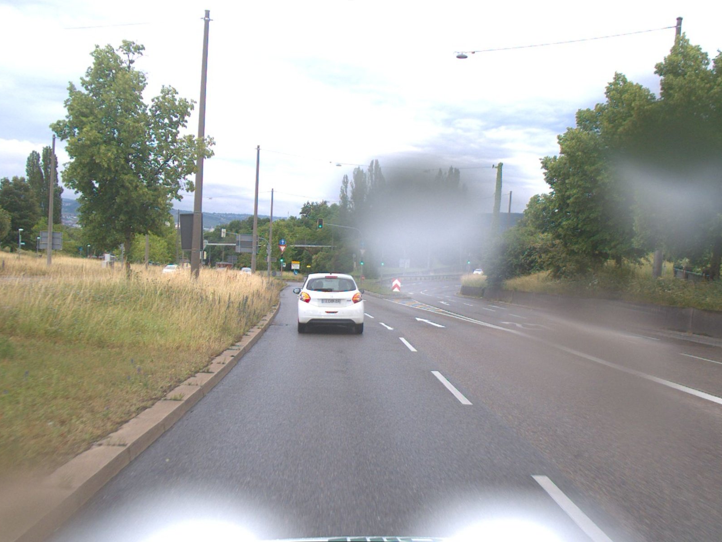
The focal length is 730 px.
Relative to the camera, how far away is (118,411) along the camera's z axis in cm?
693

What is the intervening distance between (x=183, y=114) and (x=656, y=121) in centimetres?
1703

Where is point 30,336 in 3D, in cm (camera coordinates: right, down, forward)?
(-541, 102, 1184)

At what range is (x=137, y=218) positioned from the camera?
79.2ft

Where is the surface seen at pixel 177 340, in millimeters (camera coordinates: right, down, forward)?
(-3144, 1130, 12400)

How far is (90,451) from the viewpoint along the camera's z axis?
546 centimetres

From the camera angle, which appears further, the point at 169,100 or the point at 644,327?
the point at 644,327

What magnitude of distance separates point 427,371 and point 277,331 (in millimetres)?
7920

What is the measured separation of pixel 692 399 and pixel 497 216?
59173mm

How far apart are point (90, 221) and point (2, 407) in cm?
1867

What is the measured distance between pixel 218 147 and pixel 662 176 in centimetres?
1604

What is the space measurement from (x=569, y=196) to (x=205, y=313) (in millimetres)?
24667

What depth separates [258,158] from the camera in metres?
64.7

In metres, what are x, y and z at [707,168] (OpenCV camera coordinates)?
(11.90, -3.35, 25.23)

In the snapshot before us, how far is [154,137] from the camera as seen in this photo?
80.6ft

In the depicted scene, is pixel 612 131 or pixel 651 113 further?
pixel 612 131

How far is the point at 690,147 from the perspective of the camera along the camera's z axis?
25527 mm

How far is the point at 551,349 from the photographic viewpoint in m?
16.0

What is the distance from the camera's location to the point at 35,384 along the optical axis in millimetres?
7868

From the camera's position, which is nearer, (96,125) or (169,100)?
(96,125)

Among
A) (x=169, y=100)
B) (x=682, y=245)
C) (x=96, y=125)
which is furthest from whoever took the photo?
(x=682, y=245)

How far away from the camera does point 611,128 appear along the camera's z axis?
34.1m

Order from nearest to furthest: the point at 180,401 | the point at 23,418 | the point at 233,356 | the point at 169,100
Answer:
the point at 23,418, the point at 180,401, the point at 233,356, the point at 169,100
